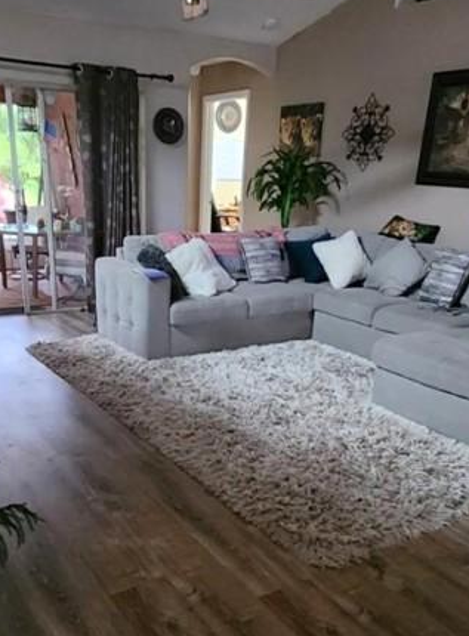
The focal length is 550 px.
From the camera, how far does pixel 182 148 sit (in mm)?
5758

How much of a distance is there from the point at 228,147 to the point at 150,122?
120 inches

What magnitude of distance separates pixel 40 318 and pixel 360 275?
2.92 m

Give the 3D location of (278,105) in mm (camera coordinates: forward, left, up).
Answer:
(6308, -510, 2496)

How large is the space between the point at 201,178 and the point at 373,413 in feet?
18.3

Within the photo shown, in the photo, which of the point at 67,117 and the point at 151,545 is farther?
the point at 67,117

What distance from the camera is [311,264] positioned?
4707 millimetres

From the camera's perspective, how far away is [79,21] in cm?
480

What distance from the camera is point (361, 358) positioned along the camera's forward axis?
415cm

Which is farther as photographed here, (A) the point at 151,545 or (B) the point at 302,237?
(B) the point at 302,237

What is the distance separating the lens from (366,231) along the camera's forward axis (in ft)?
17.4

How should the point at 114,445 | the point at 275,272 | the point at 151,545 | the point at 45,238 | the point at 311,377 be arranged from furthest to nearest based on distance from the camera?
the point at 45,238
the point at 275,272
the point at 311,377
the point at 114,445
the point at 151,545

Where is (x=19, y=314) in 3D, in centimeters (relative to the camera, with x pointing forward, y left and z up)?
(515, 208, 4)

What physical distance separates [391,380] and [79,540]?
1.96m

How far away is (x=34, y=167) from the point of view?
5.03 meters

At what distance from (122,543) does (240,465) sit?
725 millimetres

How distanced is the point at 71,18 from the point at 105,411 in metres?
3.73

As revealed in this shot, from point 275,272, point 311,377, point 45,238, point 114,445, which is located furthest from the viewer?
point 45,238

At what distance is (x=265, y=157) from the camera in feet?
21.8

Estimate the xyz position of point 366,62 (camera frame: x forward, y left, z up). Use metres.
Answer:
(5.27, -1.27, 2.49)

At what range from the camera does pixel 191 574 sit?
1.98 meters

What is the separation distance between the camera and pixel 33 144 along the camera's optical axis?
16.3ft
